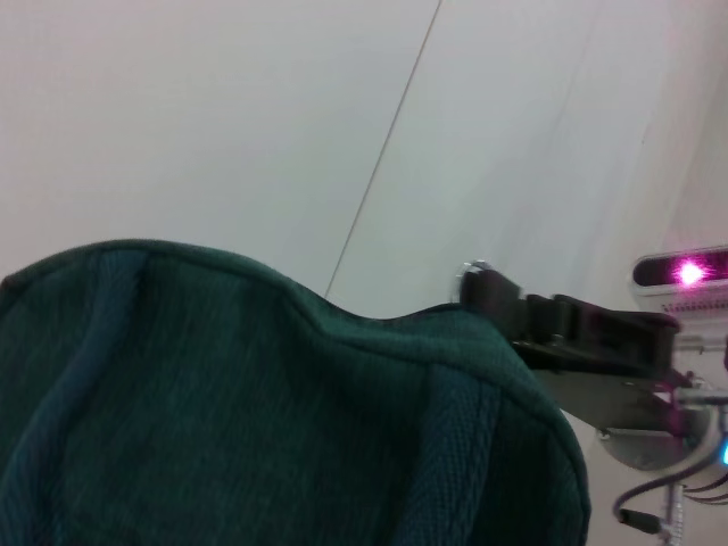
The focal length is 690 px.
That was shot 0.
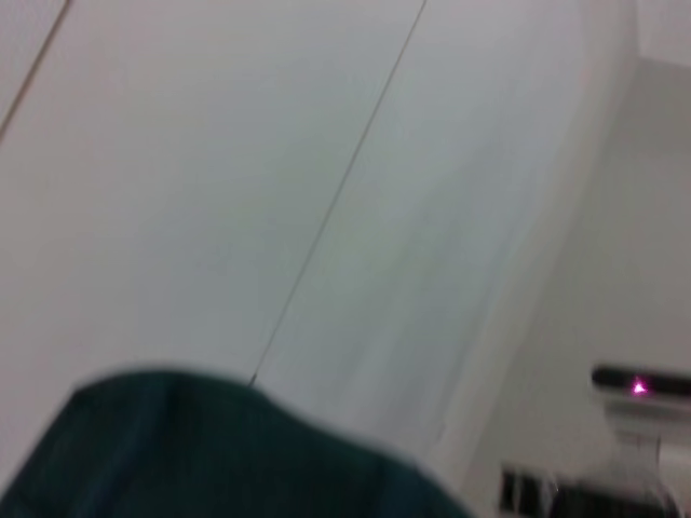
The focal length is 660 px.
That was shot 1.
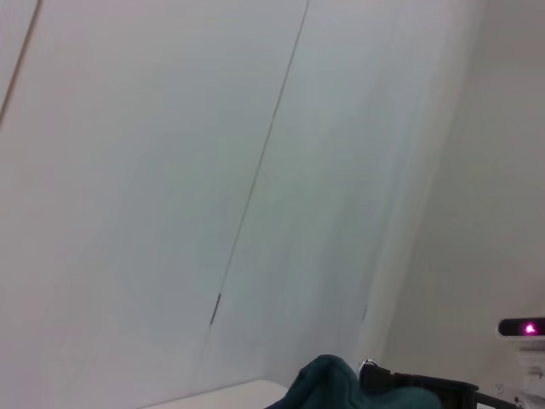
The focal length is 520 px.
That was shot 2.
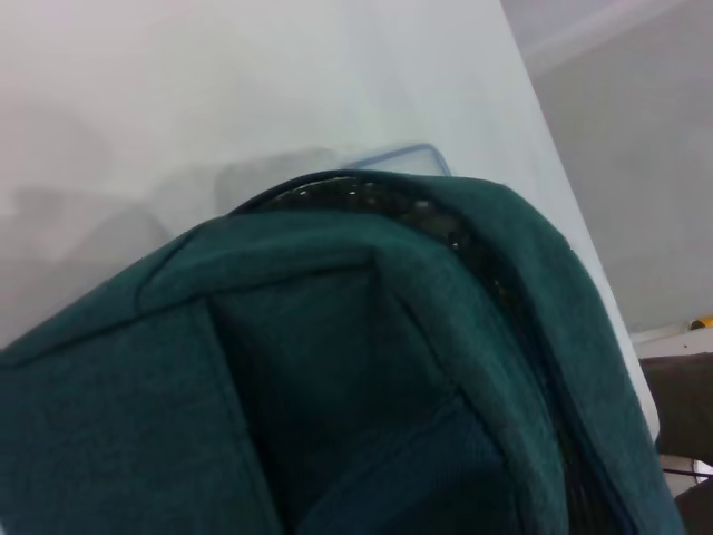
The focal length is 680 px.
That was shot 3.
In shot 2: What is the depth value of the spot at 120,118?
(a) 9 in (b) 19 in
b
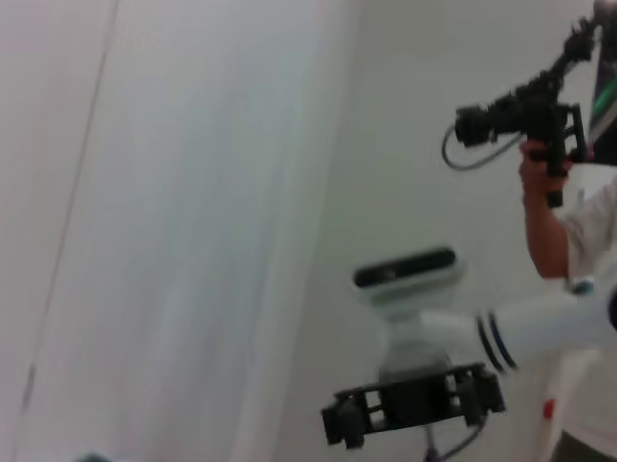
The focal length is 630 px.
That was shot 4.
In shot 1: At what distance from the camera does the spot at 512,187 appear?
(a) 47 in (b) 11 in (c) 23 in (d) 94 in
a
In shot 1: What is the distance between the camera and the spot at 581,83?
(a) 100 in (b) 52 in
b
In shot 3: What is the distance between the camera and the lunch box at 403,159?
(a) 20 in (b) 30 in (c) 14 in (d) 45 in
a
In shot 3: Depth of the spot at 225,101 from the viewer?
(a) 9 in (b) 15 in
b
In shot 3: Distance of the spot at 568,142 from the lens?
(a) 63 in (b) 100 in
a
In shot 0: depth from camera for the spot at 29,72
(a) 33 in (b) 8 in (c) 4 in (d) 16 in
d
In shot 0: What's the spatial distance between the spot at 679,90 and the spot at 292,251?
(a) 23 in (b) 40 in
b
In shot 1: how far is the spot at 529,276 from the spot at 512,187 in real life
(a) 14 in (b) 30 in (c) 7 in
a
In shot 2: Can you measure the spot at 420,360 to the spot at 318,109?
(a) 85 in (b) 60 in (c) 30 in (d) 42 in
d
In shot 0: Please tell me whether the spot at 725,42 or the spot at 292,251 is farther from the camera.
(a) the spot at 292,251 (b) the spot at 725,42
b
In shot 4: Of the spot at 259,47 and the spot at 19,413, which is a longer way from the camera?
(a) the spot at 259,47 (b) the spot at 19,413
a
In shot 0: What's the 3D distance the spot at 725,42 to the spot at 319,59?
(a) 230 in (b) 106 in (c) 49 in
c
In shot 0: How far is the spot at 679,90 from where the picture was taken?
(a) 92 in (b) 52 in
b
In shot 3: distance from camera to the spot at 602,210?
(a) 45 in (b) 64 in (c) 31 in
b
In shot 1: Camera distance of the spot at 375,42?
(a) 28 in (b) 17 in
a
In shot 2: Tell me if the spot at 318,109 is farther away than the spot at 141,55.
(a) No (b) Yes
b
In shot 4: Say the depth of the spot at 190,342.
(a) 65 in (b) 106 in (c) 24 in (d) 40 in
d
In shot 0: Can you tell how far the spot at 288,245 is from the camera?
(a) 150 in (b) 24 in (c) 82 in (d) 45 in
b
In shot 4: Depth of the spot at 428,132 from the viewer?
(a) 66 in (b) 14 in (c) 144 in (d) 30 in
a
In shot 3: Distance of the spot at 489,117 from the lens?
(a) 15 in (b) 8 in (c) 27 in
c
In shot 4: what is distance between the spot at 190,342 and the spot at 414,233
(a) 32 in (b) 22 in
a
